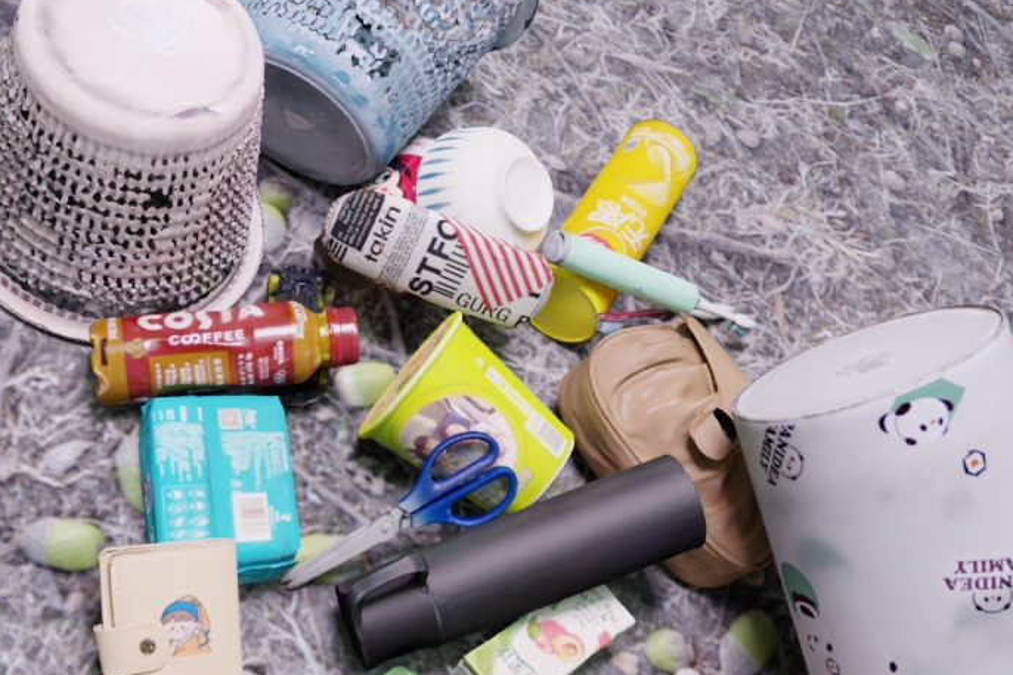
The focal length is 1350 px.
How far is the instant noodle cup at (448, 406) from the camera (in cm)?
94.9
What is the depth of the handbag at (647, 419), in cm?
100.8
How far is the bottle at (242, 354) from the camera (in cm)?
91.0
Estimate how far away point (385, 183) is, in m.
1.01
